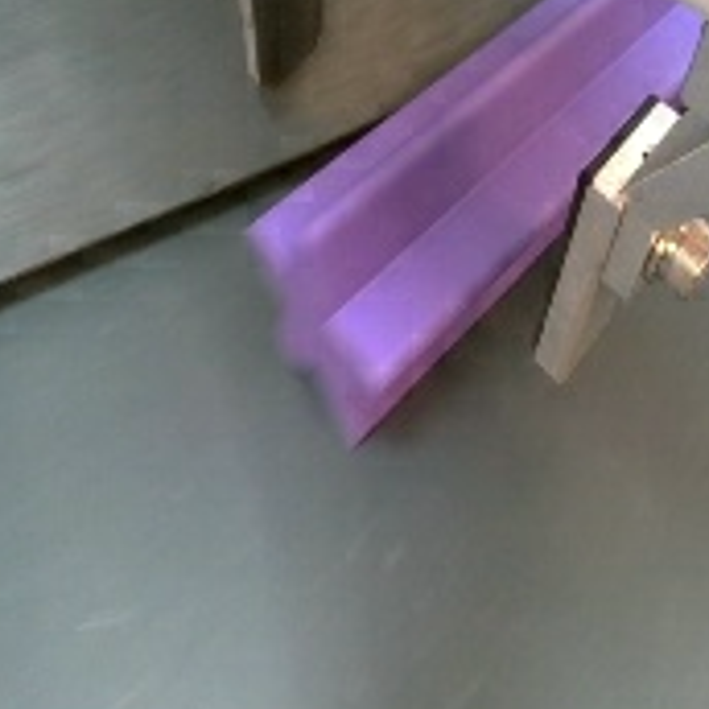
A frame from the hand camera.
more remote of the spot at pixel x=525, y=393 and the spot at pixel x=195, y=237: the spot at pixel x=195, y=237
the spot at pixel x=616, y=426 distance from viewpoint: 14.8 cm
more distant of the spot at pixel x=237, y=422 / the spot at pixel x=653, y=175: the spot at pixel x=237, y=422
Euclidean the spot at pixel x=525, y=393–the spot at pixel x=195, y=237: 9.3 cm
